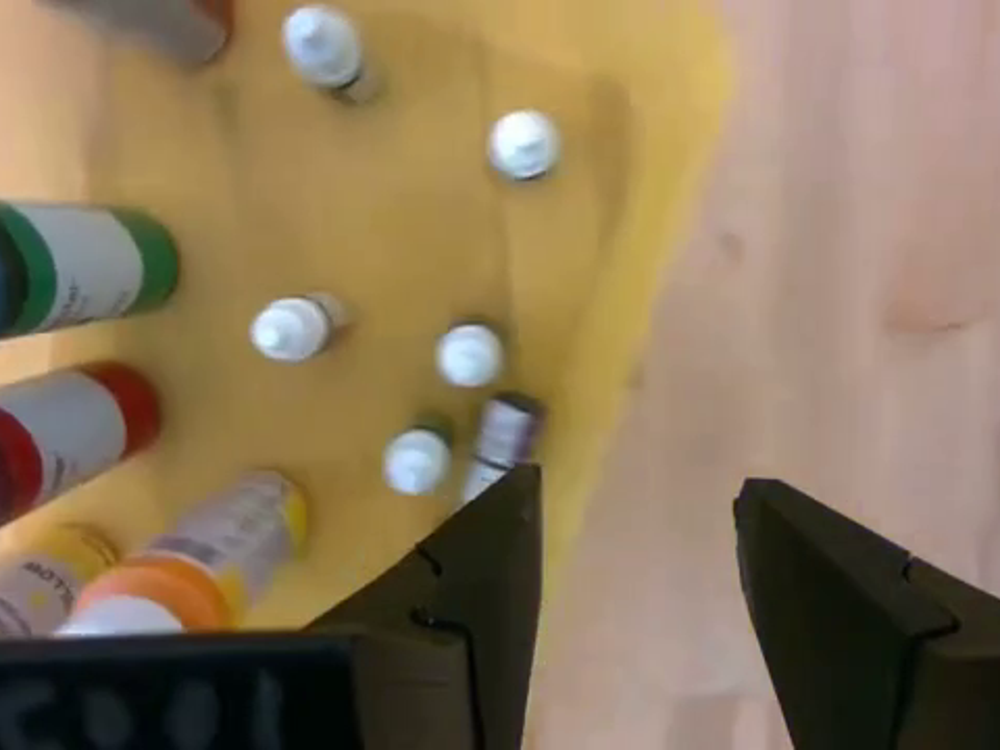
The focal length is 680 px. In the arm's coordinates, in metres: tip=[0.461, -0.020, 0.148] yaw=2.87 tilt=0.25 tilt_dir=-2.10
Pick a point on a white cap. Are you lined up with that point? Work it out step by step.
White cap: pixel (523, 138)
Where the gripper would land: (593, 394)
Offset right in the picture ≈ -0.022 m
Offset up in the picture ≈ 0.077 m
Picture right, in the arm's axes = (cos(yaw), sin(yaw)) = (cos(2.87), sin(2.87)) = (-0.963, 0.268)
Picture up, in the arm's axes = (-sin(yaw), cos(yaw)) = (-0.268, -0.963)
Move = offset right · picture right + offset up · picture up = -0.022 · (-0.963, 0.268) + 0.077 · (-0.268, -0.963) = (0.001, -0.080) m
Goal = tip + move = (0.461, -0.020) + (0.001, -0.080) = (0.462, -0.100) m
Length of the move = √(0.001² + (-0.080)²) = 0.080 m
Lined up (within 0.02 m)? 0.080 ≥ 0.02, so no
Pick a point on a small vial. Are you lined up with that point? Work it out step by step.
Small vial: pixel (296, 326)
Where the gripper would land: (593, 394)
Offset right in the picture ≈ -0.086 m
Offset up in the picture ≈ 0.026 m
Picture right, in the arm's axes = (cos(yaw), sin(yaw)) = (cos(2.87), sin(2.87)) = (-0.963, 0.268)
Picture up, in the arm's axes = (-sin(yaw), cos(yaw)) = (-0.268, -0.963)
Move = offset right · picture right + offset up · picture up = -0.086 · (-0.963, 0.268) + 0.026 · (-0.268, -0.963) = (0.076, -0.048) m
Goal = tip + move = (0.461, -0.020) + (0.076, -0.048) = (0.537, -0.068) m
Length of the move = √(0.076² + (-0.048)²) = 0.090 m
Lined up (within 0.02 m)? 0.090 ≥ 0.02, so no
